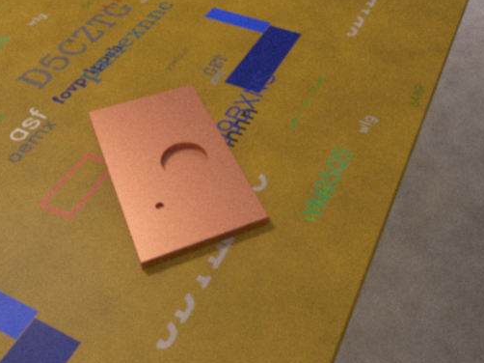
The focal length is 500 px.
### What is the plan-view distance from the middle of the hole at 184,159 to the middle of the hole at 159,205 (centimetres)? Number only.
4.4

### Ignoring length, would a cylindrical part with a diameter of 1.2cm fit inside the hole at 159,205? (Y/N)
N.

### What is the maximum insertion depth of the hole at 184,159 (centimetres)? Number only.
0.5

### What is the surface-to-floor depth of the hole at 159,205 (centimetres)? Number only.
0.3

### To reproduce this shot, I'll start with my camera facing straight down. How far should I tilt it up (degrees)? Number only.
40

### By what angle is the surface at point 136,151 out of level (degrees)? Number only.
0

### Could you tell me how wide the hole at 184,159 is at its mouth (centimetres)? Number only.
3.4

